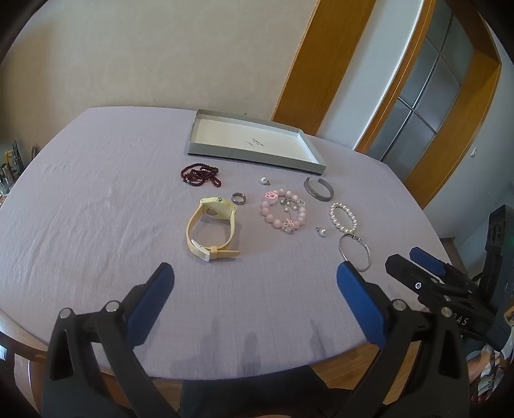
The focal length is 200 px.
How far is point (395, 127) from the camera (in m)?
0.926
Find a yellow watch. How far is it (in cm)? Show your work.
Location: (218, 208)
Edges: (209, 197), (213, 259)
Apparent size = √((213 − 209)² + (259 − 197)²) = 62 px
Physical size ≈ 7.5 cm
Depth = focal length × physical size ÷ apparent size = 200 × 7.5 ÷ 62 = 24.2 cm
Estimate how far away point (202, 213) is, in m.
0.251
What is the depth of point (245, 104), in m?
0.533
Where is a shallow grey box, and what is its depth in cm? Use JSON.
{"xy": [218, 134], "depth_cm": 42.9}
